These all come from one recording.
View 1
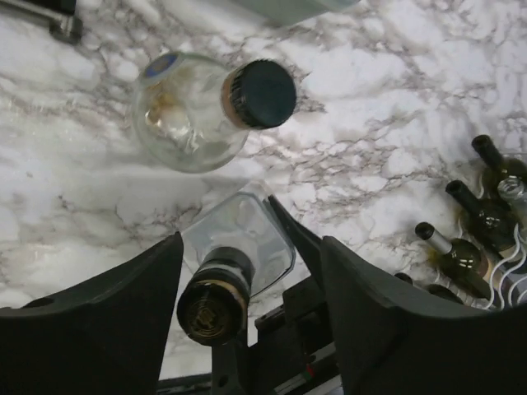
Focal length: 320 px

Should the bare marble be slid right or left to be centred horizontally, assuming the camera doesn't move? Left.
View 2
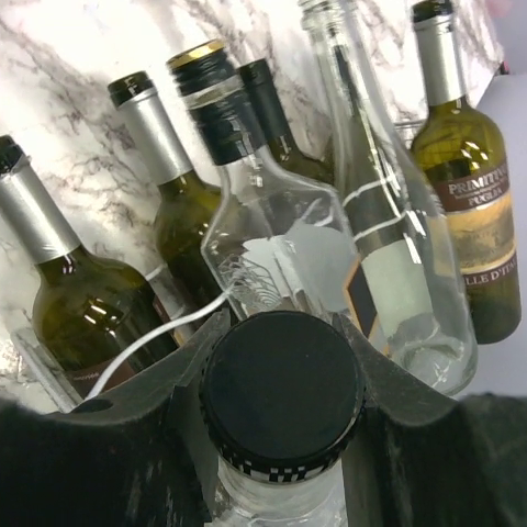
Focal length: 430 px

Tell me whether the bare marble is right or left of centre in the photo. Left.
